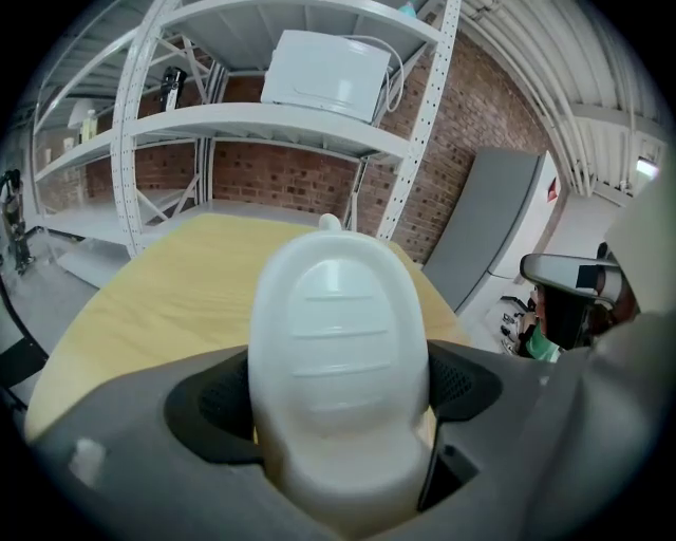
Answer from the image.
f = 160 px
point (219,284) depth from viewpoint (cm) ... 19.4
depth reading for point (438,179) (cm) ... 100.6
point (257,152) vs point (456,183) nearer ... point (257,152)
depth of point (219,151) (cm) ... 72.8
point (232,263) vs point (226,143) farther ... point (226,143)
